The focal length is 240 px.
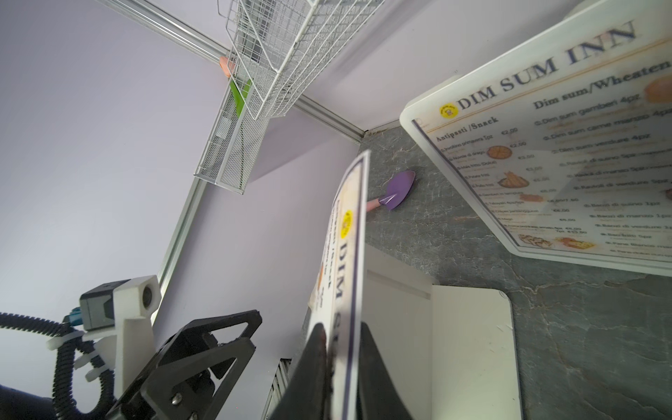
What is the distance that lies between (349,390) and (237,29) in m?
0.56

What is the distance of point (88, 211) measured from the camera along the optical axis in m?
0.53

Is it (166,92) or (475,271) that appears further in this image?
(166,92)

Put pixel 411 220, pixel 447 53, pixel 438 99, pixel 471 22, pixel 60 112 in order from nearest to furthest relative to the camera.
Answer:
pixel 438 99
pixel 471 22
pixel 447 53
pixel 411 220
pixel 60 112

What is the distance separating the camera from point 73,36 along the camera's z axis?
1.683 feet

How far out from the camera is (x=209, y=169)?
597mm

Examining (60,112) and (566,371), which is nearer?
(566,371)

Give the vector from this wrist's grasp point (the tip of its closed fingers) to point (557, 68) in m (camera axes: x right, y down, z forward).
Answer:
(0.110, -0.114, 0.023)

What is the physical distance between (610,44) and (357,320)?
15.2 centimetres

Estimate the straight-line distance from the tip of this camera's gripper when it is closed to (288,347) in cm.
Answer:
74.1

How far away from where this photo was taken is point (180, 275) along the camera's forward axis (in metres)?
0.60

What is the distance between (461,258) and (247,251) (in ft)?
1.80

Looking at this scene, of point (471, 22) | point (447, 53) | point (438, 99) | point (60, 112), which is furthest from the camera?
point (60, 112)

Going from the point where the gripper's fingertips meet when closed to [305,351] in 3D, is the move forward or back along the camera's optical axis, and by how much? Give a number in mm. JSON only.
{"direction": "back", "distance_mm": 18}

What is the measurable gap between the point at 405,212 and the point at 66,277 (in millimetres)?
741

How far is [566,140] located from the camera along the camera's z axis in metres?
0.14

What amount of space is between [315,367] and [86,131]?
0.74m

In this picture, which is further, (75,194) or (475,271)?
(75,194)

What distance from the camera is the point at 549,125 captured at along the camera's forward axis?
142 mm

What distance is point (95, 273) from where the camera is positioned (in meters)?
0.53

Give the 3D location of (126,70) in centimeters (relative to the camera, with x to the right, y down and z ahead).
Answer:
(-49.5, -29.1, 54.9)

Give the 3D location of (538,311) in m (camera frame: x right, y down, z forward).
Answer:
(0.210, 0.105, 0.246)

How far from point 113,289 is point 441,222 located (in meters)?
0.41

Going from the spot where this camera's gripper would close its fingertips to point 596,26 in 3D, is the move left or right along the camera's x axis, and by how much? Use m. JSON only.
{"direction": "right", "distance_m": 0.110}

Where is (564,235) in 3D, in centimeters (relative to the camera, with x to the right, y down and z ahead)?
(20.1, 2.6, 20.9)

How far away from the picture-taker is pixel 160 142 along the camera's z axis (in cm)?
57.8

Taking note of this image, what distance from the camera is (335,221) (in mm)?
114
